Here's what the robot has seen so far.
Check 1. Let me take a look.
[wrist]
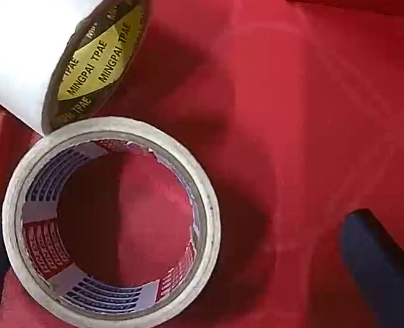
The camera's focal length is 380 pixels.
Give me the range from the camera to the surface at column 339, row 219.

~118 mm

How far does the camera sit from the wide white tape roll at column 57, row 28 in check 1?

~69 mm

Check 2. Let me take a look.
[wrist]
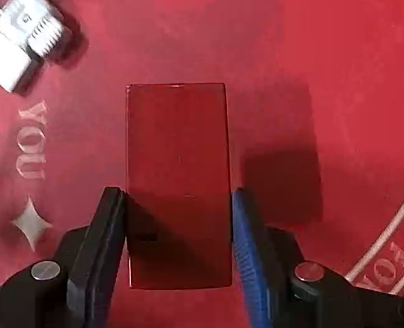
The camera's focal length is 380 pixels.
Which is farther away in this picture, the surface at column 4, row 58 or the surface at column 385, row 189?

The surface at column 4, row 58

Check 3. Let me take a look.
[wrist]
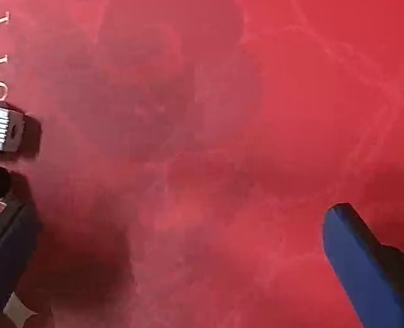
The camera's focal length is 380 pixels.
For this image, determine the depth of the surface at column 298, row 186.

~151 mm

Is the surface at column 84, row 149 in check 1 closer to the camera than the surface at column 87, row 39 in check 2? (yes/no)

Yes

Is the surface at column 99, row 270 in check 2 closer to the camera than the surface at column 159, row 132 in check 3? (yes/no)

Yes

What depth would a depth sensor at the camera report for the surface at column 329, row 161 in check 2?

~165 mm

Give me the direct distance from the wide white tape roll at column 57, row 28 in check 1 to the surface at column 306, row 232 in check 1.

~92 mm

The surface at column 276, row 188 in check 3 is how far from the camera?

~153 mm

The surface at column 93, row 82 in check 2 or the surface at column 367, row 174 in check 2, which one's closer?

The surface at column 367, row 174 in check 2

